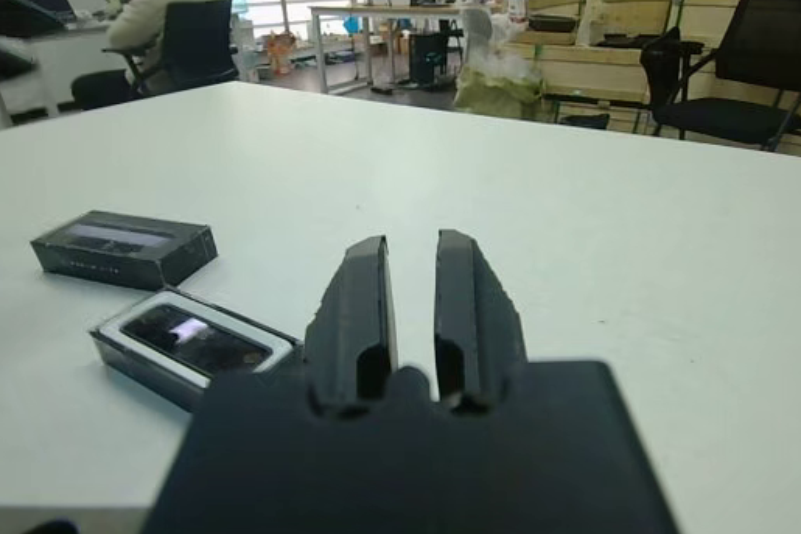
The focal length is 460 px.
distance camera to the box at pixel [101, 246] - 32.0 cm
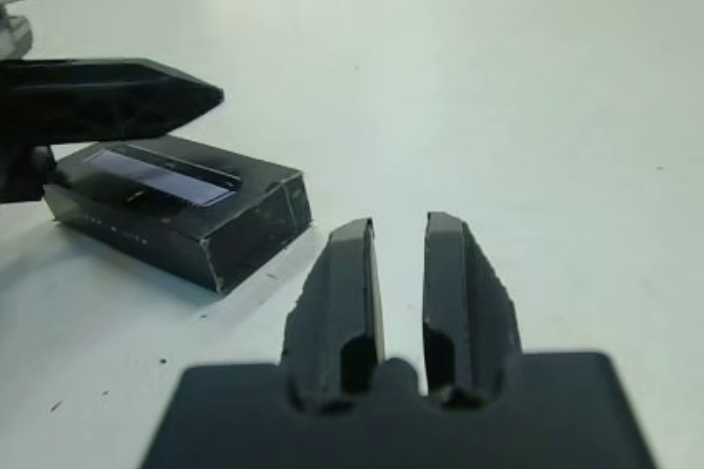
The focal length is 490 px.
distance camera to the box at pixel [200, 212] - 19.0 cm
